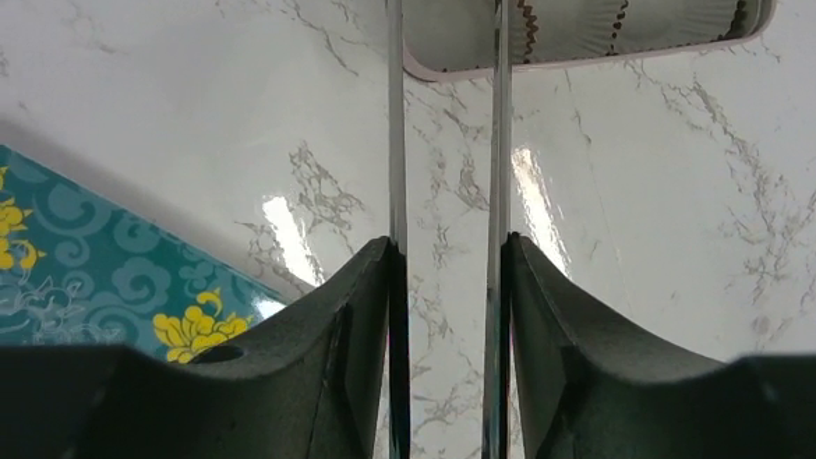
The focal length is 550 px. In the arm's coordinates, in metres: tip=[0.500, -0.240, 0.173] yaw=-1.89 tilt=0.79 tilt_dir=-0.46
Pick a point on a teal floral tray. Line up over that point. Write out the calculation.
Teal floral tray: pixel (91, 275)
Spot straight below the gripper: (412, 186)
Gap right in the picture ≈ -0.167 m
Gap up in the picture ≈ -0.042 m
Picture right, in the arm's axes = (cos(yaw), sin(yaw)) = (cos(-1.89), sin(-1.89)) = (-0.314, -0.949)
Picture up, in the arm's axes = (-sin(yaw), cos(yaw)) = (0.949, -0.314)
Move = gap right * picture right + gap up * picture up = -0.167 * (-0.314, -0.949) + (-0.042) * (0.949, -0.314) = (0.013, 0.172) m
New position = tip + move = (0.500, -0.240) + (0.013, 0.172) = (0.513, -0.068) m
Length of the move = sqrt(0.013^2 + 0.172^2) = 0.172 m
Lined up before the move (within 0.02 m)? 0.172 >= 0.02, so no
